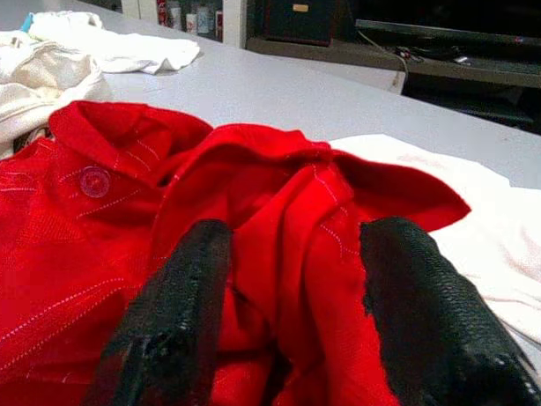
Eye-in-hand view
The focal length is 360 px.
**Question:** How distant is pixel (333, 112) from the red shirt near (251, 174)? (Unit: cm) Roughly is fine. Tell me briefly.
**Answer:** Approximately 34 cm.

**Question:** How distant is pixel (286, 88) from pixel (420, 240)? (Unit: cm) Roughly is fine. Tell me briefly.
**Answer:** Approximately 47 cm.

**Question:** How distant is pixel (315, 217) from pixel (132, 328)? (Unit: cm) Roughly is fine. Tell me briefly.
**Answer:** Approximately 8 cm.

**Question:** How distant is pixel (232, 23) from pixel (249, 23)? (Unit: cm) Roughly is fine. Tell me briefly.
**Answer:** Approximately 7 cm.

